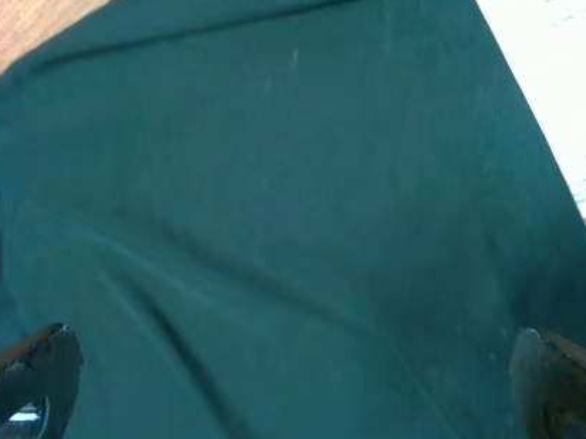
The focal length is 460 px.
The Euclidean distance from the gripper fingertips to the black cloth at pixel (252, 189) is 199 mm.
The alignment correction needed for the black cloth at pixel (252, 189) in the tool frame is 28 mm left and 54 mm down.
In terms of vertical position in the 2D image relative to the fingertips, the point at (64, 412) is further down.
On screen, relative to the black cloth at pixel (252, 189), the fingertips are lower.
